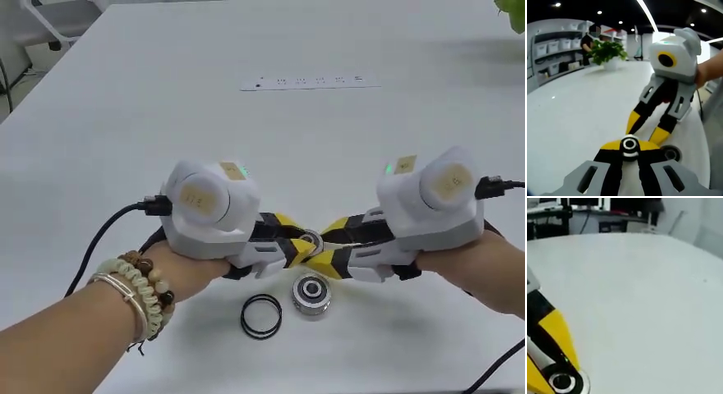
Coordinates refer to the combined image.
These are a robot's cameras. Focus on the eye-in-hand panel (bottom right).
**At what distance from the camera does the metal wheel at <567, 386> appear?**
10.3cm.

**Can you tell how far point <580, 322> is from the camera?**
19.7cm.

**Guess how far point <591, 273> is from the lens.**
32.4cm.

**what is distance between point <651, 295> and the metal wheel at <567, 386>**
21.8cm.

